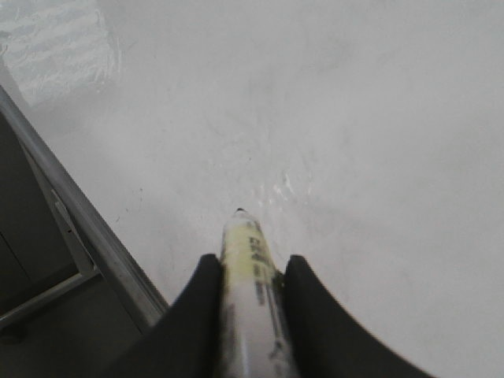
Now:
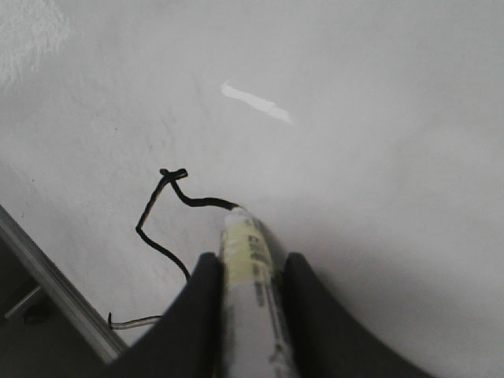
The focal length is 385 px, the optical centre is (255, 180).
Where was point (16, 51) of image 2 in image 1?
[156, 77]
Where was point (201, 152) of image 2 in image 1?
[339, 191]
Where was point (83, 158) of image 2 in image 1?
[206, 178]
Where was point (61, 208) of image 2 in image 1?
[166, 218]
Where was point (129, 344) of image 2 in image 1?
hidden
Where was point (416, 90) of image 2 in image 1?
out of view
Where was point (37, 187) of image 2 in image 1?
[144, 196]
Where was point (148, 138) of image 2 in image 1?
[283, 171]
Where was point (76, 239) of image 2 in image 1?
[177, 249]
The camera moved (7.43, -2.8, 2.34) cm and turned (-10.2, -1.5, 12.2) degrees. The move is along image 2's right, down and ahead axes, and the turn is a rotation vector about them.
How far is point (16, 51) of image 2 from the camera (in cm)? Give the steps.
Match in image 1: (156, 77)
Lens distortion: small
Without the rotation = (156, 77) rotated by (10.2, 1.5, -12.2) degrees = (133, 25)
Disparity in x = 133 − 16 = 117 px
Pixels from centre = 133 − 255 = -122 px
Depth = (focal length × move right − pixels from centre × move ahead) / disparity = (385 × 7.43 − (-122) × 2.34) / 117 = (2860.55 − (-285.48)) / 117 = 3146.03 / 117 = 26.9 cm
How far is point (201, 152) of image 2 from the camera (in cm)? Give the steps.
Match in image 1: (339, 191)
Lens distortion: small
Without the rotation = (339, 191) rotated by (10.2, 1.5, -12.2) degrees = (344, 103)
Disparity in x = 344 − 201 = 143 px
Pixels from centre = 344 − 255 = 89 px
Depth = (focal length × move right − pixels from centre × move ahead) / disparity = (385 × 7.43 − 89 × 2.34) / 143 = (2860.55 − 208.26) / 143 = 2652.29 / 143 = 18.5 cm
